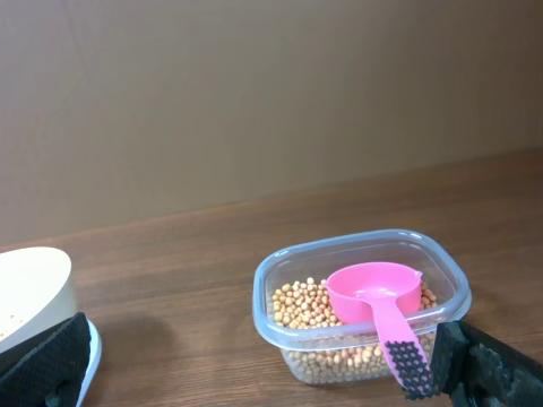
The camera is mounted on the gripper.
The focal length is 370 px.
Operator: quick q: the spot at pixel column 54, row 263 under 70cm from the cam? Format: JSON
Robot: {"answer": true}
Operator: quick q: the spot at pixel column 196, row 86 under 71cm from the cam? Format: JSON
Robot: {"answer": true}
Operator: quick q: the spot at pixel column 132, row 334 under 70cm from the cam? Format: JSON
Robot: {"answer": true}
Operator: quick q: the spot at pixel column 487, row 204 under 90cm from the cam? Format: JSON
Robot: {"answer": true}
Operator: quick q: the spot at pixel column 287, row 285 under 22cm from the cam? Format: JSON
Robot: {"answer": false}
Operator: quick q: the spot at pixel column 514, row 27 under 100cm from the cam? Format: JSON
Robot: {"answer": true}
